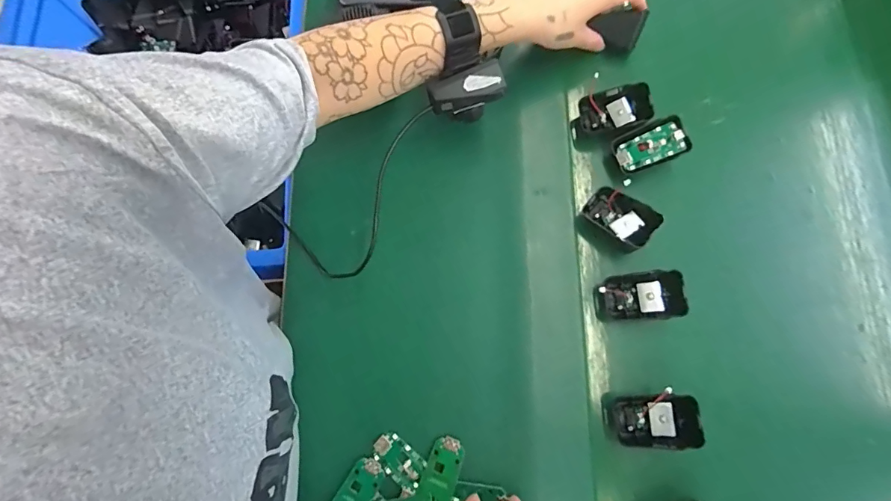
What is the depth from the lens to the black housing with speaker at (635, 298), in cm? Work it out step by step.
Edges: (594, 303), (684, 291)
Physical size across the line of sight ≈ 8.7 cm
Size in pixels = √((684 − 594)² + (303 − 291)²) = 91 px
Focal length ≈ 430 px
Depth = focal length × physical size ÷ size in pixels = 430 × 8.7 ÷ 91 = 41.1 cm
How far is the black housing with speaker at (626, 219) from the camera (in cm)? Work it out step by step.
Edges: (592, 194), (650, 238)
Physical size across the line of sight ≈ 7.1 cm
Size in pixels = √((650 − 592)² + (238 − 194)²) = 73 px
Depth = focal length × physical size ÷ size in pixels = 430 × 7.1 ÷ 73 = 41.8 cm
